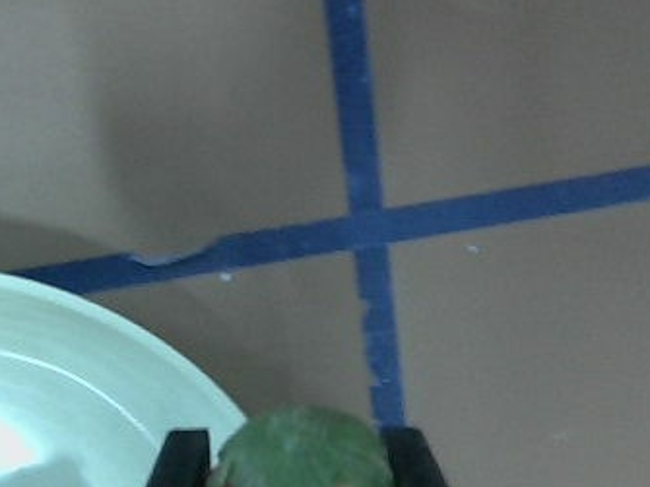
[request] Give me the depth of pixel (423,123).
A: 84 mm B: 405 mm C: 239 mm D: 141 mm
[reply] C
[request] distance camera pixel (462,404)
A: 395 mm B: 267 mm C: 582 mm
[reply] B
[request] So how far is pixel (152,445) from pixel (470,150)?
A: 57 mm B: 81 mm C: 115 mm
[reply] C
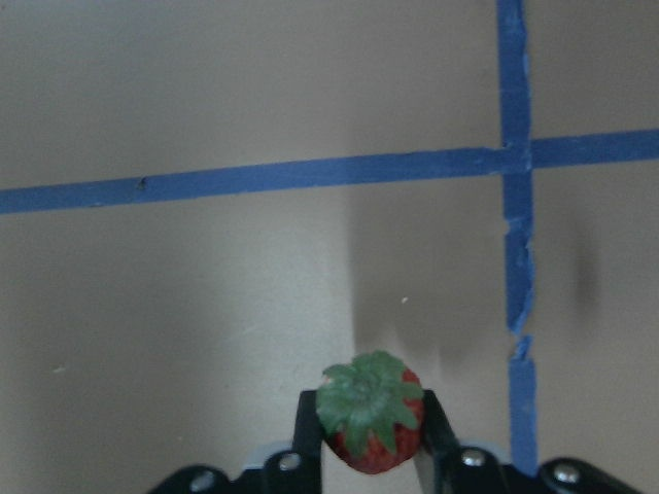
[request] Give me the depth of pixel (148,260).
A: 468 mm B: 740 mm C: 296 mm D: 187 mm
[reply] D
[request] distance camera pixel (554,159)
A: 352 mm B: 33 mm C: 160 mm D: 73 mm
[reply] C
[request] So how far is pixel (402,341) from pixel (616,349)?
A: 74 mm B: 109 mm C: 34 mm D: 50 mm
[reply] A
